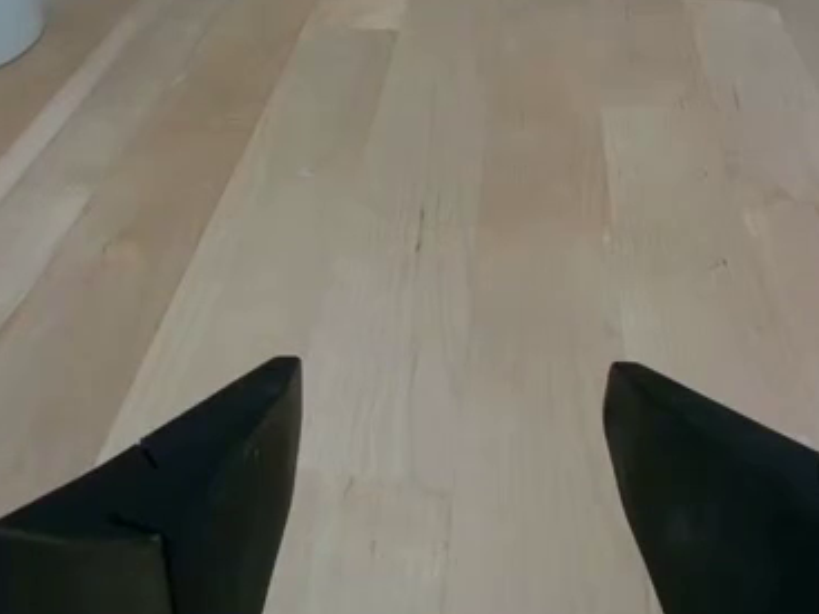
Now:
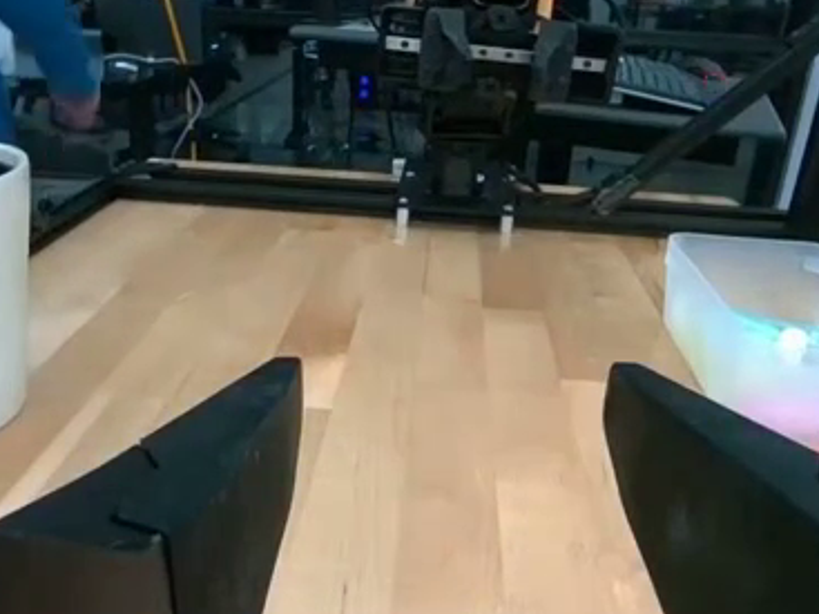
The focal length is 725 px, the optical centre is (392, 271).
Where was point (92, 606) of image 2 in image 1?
on the gripper
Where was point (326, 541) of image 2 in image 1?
[398, 168]
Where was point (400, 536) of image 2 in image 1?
[485, 164]
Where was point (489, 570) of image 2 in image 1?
[592, 199]
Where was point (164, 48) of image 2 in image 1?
out of view
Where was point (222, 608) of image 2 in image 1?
on the gripper
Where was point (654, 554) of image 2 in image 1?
on the gripper
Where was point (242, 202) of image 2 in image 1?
out of view
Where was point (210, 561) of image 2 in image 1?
on the gripper
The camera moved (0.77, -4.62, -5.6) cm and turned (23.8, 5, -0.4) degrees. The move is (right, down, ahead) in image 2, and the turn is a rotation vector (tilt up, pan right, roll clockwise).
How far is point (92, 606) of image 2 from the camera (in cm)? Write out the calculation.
Match in image 1: it moves with the camera, so can't triangulate
Estimated depth ≈ 5.0 cm
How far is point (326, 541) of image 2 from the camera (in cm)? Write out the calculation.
Match in image 1: (398, 168)
Lens distortion: small
With the camera's turn undone = (398, 168) rotated by (-23.8, -5, 0.4) degrees = (333, 475)
Disparity in y = 475 − 541 = -66 px
Pixels from centre = 475 − 271 = 204 px
Depth = (focal length × move down − pixels from centre × move ahead) ÷ disparity = (725 × (-4.62) − 204 × (-5.6)) ÷ (-66) = (-3349.5 − (-1142.4)) ÷ (-66) = -2207.1 ÷ (-66) = 33.4 cm
